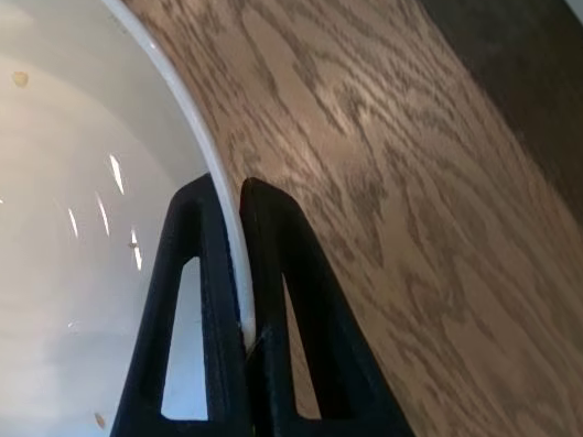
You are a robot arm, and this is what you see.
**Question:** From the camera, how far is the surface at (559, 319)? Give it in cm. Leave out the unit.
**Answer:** 65.5

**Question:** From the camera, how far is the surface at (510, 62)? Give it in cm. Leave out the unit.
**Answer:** 62.5

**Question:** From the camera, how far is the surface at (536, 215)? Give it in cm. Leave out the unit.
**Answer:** 64.1

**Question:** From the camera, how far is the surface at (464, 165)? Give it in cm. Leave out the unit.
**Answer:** 62.9

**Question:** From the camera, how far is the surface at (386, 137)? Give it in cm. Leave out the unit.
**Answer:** 61.9

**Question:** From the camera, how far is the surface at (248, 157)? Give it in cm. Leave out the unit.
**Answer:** 60.7

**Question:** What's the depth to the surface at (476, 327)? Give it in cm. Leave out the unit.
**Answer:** 64.6

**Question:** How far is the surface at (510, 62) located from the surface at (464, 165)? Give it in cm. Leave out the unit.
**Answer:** 9.3

